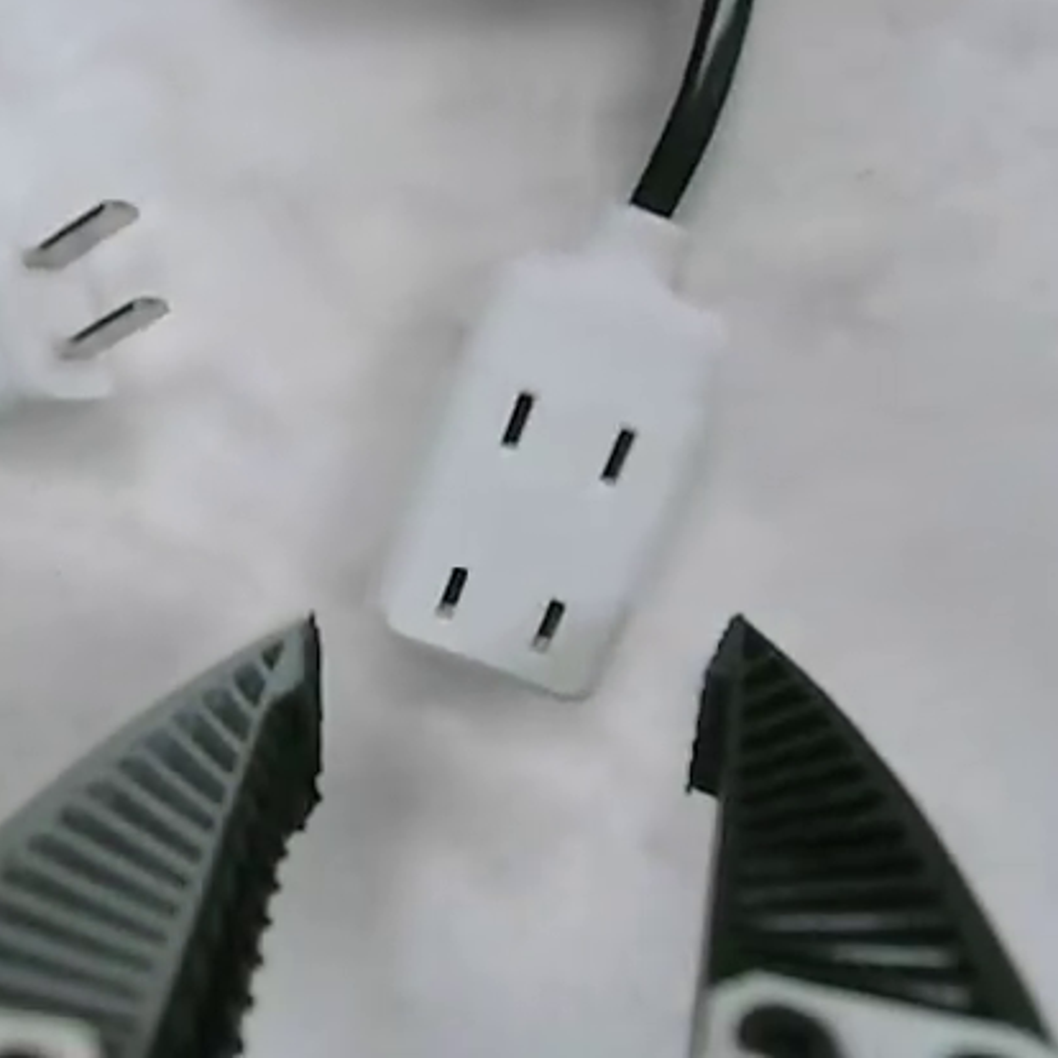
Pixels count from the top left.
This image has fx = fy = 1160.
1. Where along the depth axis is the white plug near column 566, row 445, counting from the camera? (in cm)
The white plug near column 566, row 445 has a depth from the camera of 13.6 cm.
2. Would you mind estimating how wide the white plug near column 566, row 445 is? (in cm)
To fit around the white plug near column 566, row 445, the fingers should spread 2.9 cm.
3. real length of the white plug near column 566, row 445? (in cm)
Taking its longest dimension, the white plug near column 566, row 445 measures about 5.7 cm.
